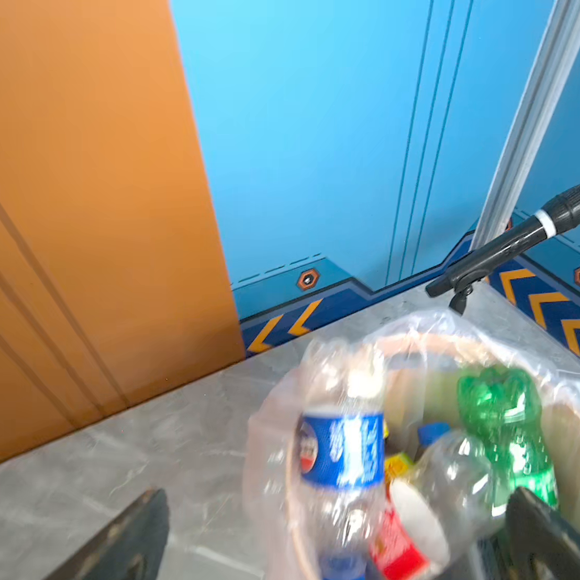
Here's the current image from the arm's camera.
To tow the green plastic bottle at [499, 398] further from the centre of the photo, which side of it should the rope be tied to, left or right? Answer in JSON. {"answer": "right"}
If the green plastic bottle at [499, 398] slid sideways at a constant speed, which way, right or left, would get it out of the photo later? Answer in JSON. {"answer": "left"}
